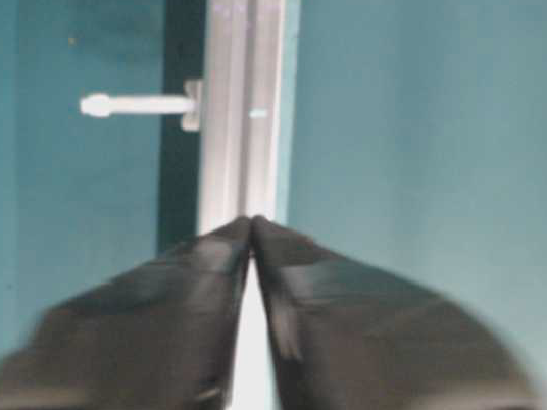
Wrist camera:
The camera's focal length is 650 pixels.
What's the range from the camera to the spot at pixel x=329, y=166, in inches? approximately 12.3 inches
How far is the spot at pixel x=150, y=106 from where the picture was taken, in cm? approximately 25.2 centimetres
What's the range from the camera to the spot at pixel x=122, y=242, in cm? approximately 31.0 centimetres
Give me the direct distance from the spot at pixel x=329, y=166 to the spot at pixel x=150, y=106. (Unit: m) approximately 0.098 metres
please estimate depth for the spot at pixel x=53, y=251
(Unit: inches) approximately 12.2 inches
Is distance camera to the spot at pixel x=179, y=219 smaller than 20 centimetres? no
